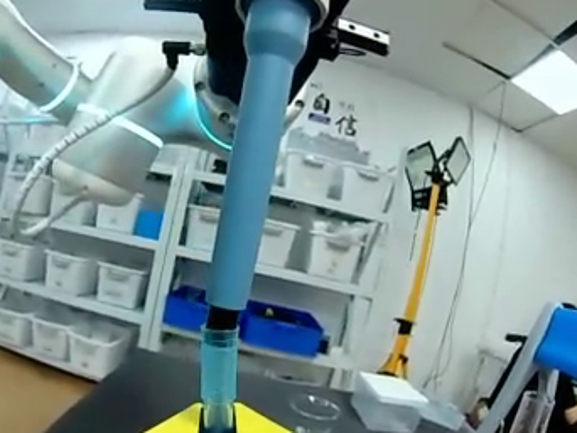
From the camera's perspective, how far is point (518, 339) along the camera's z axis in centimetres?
200.5

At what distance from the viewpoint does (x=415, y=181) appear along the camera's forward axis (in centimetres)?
219.1

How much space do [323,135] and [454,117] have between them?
118.4cm

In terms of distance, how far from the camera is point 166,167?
186.9cm

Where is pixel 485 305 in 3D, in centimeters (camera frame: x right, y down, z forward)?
(160.5, 62.2, 248.4)

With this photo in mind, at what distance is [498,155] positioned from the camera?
8.801 feet

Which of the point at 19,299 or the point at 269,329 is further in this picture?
the point at 19,299

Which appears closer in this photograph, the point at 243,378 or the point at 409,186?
the point at 243,378

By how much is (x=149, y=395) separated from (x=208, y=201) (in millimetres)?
1855

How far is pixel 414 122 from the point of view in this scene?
8.556 ft

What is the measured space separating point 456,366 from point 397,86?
86.06 inches

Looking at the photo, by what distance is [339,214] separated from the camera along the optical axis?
211.4 centimetres

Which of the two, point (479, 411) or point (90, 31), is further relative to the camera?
point (90, 31)

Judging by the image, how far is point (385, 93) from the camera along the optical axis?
2610mm

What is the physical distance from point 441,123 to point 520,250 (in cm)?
123.7

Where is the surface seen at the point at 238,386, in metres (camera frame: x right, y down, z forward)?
(-0.083, 0.305, 0.585)

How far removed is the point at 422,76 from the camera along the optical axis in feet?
8.39

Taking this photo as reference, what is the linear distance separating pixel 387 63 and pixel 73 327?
2846 mm

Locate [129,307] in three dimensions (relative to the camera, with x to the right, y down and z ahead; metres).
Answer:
(-0.884, 0.496, 1.797)

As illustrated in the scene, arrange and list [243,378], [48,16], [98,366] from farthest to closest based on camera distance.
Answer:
1. [48,16]
2. [98,366]
3. [243,378]

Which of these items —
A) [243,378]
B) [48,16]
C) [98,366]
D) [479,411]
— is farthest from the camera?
[48,16]

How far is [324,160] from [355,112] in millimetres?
803

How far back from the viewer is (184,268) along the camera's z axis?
231.0 cm
